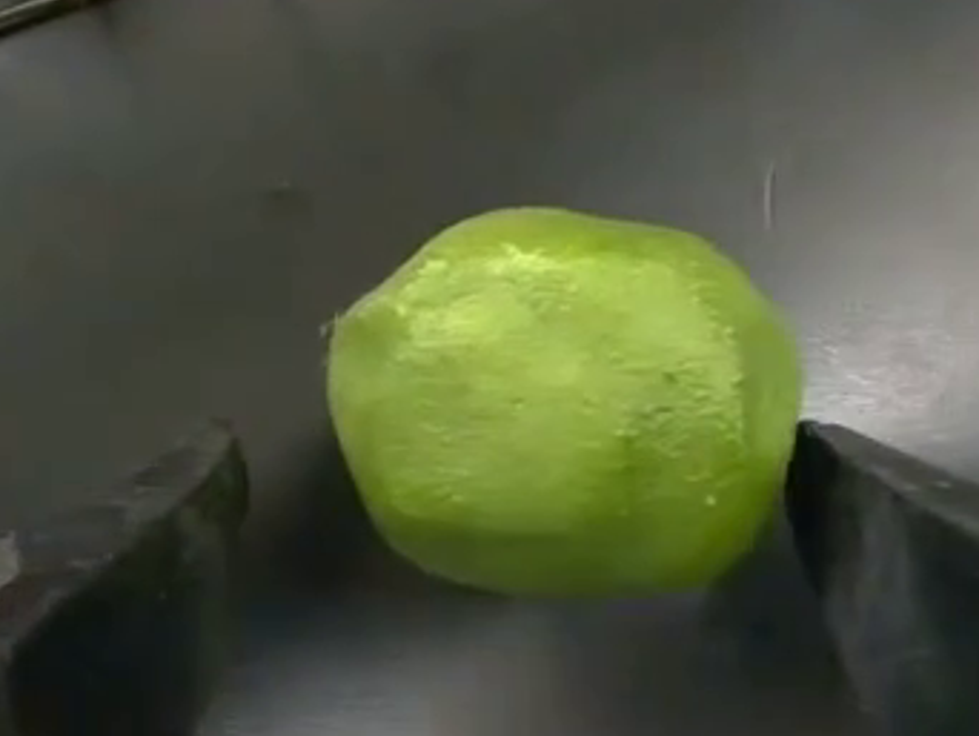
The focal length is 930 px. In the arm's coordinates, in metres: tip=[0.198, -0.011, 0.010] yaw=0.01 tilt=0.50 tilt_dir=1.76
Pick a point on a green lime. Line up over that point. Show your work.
Green lime: at (559, 396)
Where the gripper would land: (523, 460)
Offset right in the image ≈ 0.004 m
Offset up in the image ≈ 0.006 m
Image right, in the arm's axes = (cos(yaw), sin(yaw)) = (cos(0.01), sin(0.01)) = (1.000, 0.010)
Image up, in the arm's axes = (-sin(yaw), cos(yaw)) = (-0.010, 1.000)
Move = offset right × image right + offset up × image up = 0.004 × (1.000, 0.010) + 0.006 × (-0.010, 1.000) = (0.004, 0.006) m
Goal = tip + move = (0.198, -0.011) + (0.004, 0.006) = (0.202, -0.005) m
Length of the move = √(0.004² + 0.006²) = 0.007 m
Lined up to begin with (within 0.02 m)? 0.007 < 0.02, so yes
